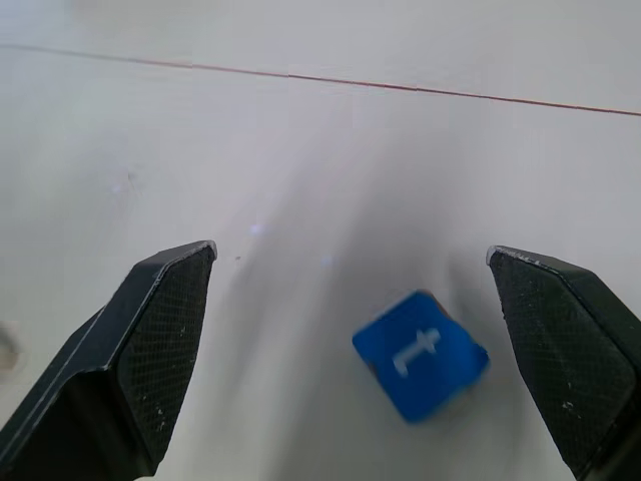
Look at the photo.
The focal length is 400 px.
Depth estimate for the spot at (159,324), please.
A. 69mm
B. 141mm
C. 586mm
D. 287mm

A

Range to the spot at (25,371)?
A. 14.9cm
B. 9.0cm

A

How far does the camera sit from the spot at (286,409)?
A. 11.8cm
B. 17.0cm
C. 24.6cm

A

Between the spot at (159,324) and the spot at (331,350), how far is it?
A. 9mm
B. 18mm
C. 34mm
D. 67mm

D

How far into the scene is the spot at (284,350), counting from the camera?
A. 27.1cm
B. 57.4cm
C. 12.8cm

C

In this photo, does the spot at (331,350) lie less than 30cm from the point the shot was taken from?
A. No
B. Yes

B

